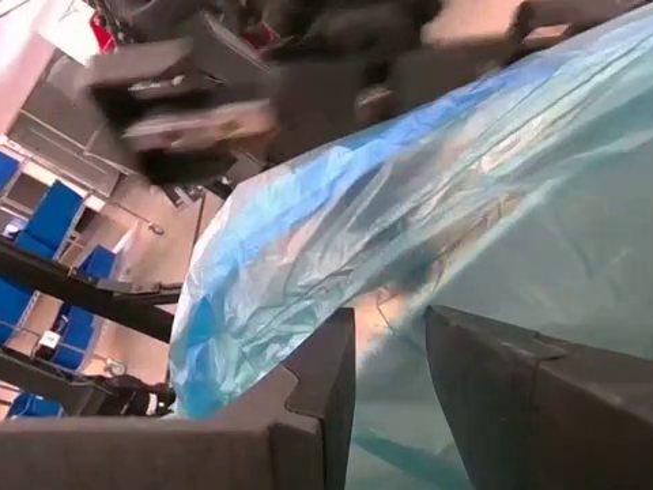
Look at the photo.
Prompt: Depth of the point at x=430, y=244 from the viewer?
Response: 11.5 centimetres

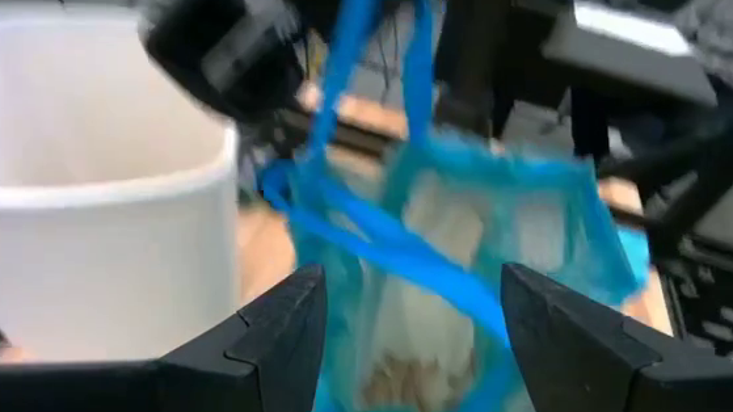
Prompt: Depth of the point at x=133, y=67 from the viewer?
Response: 37.2 centimetres

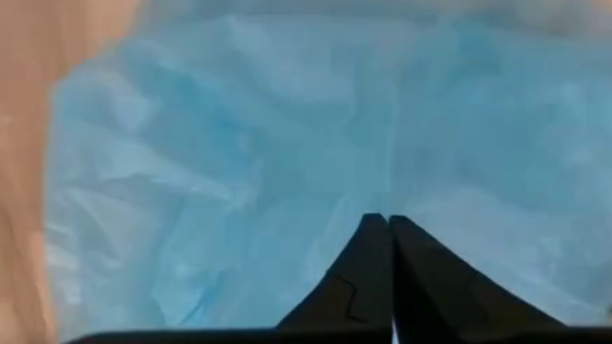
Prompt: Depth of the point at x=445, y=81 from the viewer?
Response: 15.7 centimetres

